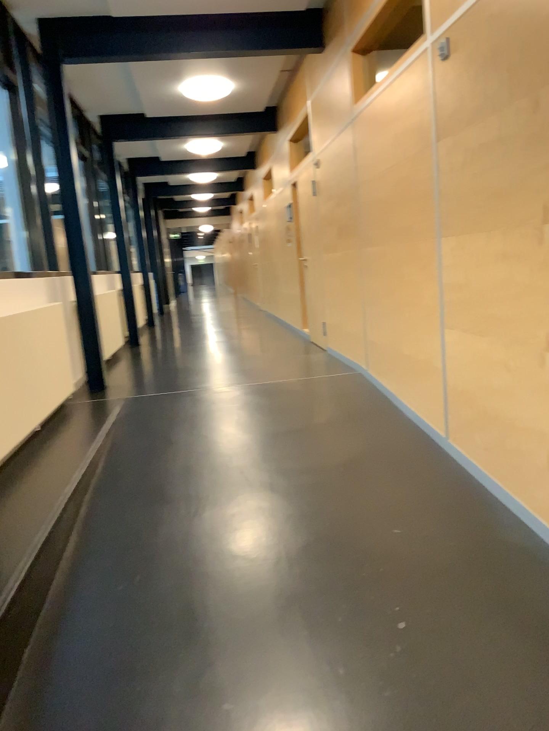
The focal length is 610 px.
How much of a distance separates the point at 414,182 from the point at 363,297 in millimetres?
1272

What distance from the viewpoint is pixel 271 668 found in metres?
1.95

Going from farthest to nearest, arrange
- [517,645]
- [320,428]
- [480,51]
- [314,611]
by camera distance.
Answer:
1. [320,428]
2. [480,51]
3. [314,611]
4. [517,645]

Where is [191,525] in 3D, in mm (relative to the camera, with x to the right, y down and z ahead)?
(-389, 801, 2893)

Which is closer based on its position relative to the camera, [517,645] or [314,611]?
[517,645]

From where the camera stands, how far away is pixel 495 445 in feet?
9.49

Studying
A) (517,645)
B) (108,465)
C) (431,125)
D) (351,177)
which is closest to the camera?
(517,645)

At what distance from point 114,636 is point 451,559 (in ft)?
4.37

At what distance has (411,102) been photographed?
349 cm

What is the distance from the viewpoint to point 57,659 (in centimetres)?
206

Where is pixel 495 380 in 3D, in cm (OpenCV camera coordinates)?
(104, 10, 284)

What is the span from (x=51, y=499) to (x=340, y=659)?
1576 millimetres

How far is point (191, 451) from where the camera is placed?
3.82 metres

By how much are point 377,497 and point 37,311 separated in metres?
2.41

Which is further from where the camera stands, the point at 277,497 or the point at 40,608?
the point at 277,497

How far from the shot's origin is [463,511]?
284 cm

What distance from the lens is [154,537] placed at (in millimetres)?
2807

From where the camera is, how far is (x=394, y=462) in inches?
137

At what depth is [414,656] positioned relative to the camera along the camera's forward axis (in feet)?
6.36

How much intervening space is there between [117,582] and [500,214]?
224 centimetres

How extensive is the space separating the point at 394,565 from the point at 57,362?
306 cm

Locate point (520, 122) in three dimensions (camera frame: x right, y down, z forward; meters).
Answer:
(0.99, -0.94, 2.43)

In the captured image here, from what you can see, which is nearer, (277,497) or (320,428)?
(277,497)
